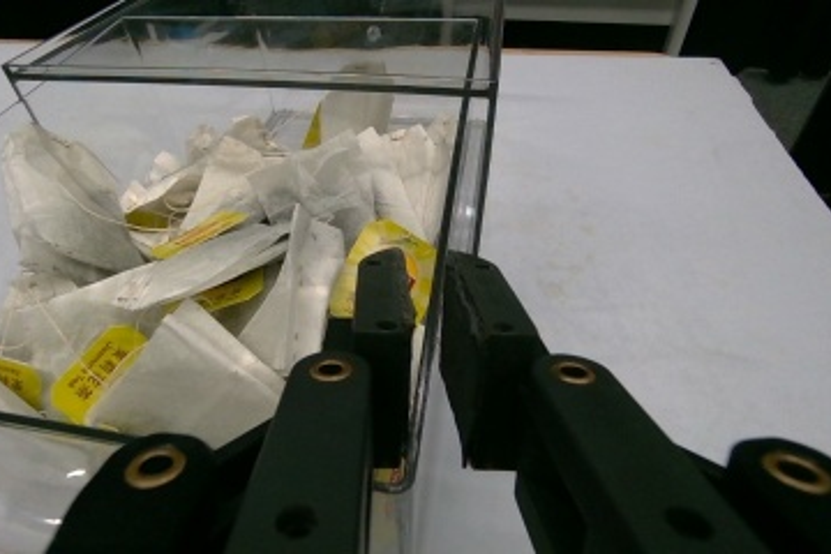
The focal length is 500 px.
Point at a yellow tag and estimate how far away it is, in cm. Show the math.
Location: (109, 356)
Edges: (61, 412), (131, 329)
Size in the image = √((131 - 61)² + (412 - 329)²) = 109 px
Real size ≈ 2.4 cm
Distance = focal length × real size / size in the image = 500 × 2.4 / 109 = 11.0 cm
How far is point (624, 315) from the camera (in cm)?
21.6
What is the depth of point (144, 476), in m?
0.06
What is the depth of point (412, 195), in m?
0.16
